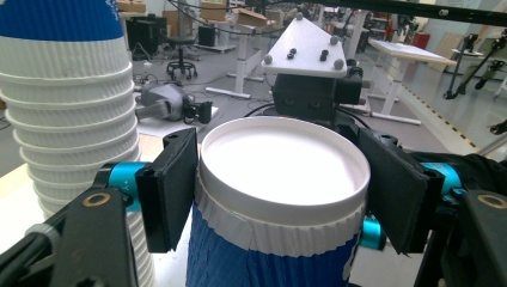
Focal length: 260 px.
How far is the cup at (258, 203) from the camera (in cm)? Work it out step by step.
Physical size ≈ 5.4 cm
Edge pixels: (196, 197), (363, 215)
Apparent size = √((363 − 196)² + (215 − 197)²) = 168 px
Distance from the camera = focal length × physical size / apparent size = 260 × 5.4 / 168 = 8.4 cm
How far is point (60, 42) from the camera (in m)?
0.143
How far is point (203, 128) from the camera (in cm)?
205.5
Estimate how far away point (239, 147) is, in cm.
9.8
